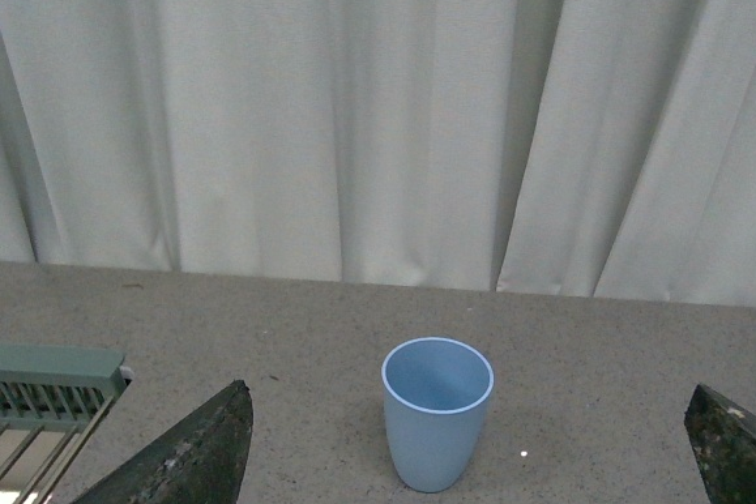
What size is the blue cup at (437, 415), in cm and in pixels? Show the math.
Physical size: about 11.8 cm
Opposite edges: (437, 337), (437, 491)
Size in pixels = 491 - 337 = 154 px
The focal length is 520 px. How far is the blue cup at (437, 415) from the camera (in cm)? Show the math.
Distance = focal length * physical size / size in pixels = 520 * 11.8 / 154 = 39.8 cm
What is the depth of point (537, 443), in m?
0.46
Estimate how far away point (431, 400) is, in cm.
42.8
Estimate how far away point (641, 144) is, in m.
0.56
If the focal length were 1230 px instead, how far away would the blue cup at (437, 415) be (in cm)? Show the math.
Distance = focal length * physical size / size in pixels = 1230 * 11.8 / 154 = 94.2 cm
